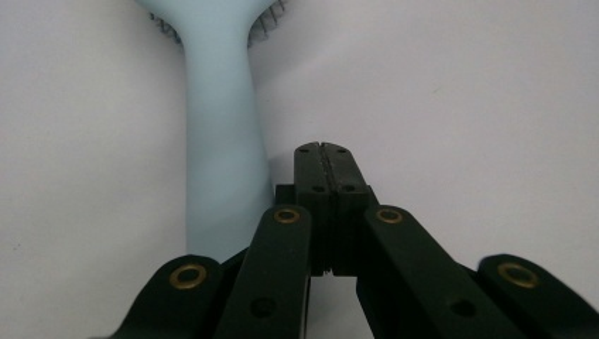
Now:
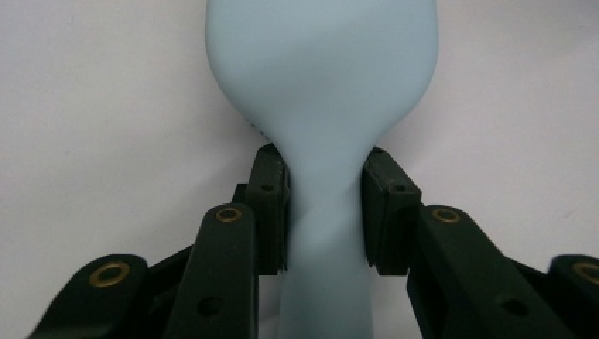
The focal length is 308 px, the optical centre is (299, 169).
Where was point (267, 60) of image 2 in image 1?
out of view
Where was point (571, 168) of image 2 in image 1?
[444, 58]
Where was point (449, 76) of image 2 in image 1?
out of view
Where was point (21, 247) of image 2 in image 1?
out of view
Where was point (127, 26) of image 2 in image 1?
out of view
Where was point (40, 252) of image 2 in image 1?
out of view
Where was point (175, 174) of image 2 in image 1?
[92, 68]
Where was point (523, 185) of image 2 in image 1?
[402, 72]
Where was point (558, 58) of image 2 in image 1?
out of view
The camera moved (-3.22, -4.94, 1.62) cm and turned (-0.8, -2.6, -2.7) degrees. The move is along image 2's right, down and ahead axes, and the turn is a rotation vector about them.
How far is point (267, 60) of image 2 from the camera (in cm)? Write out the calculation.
In image 1: out of view, so can't triangulate
Depth by eye: about 7.9 cm
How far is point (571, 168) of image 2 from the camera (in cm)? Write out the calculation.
In image 1: (444, 58)
Lens distortion: small
Without the rotation = (444, 58) rotated by (0.8, 2.6, 2.7) degrees = (468, 58)
Shift in y = 58 - 168 = -110 px
Pixels from centre = 58 - 169 = -111 px
Depth = (focal length * move down - pixels from centre * move ahead) / shift = (308 * (-4.94) - (-111) * 1.62) / (-110) = (-1521.52 - (-179.82)) / (-110) = -1341.7 / (-110) = 12.2 cm
